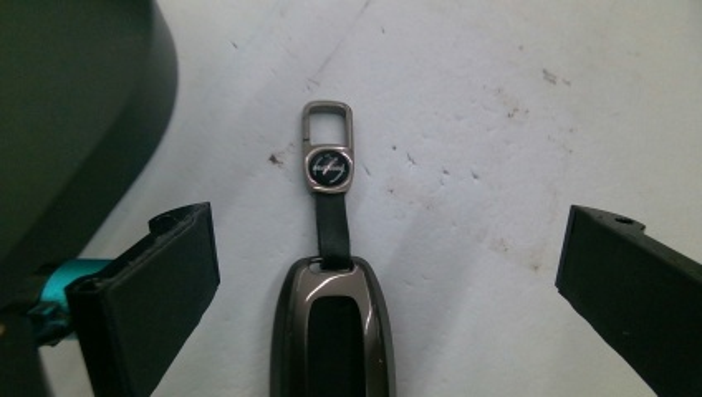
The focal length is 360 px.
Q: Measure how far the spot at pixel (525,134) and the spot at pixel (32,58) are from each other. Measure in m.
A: approximately 0.216 m
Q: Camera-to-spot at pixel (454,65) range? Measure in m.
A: approximately 0.178 m
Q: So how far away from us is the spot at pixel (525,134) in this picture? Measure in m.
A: approximately 0.173 m
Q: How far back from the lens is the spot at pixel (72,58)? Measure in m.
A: approximately 0.147 m
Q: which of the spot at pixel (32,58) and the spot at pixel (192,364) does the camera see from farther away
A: the spot at pixel (32,58)
